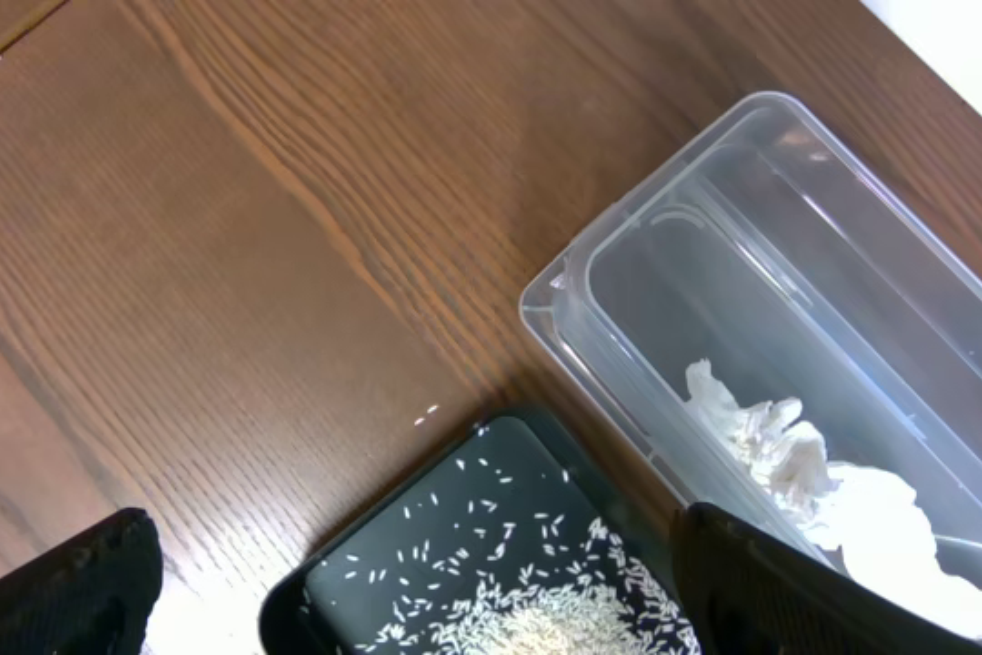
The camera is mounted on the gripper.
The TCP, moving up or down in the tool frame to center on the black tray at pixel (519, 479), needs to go 0.151 metres down.
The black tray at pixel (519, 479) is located 0.251 metres from the end effector's fingertips.
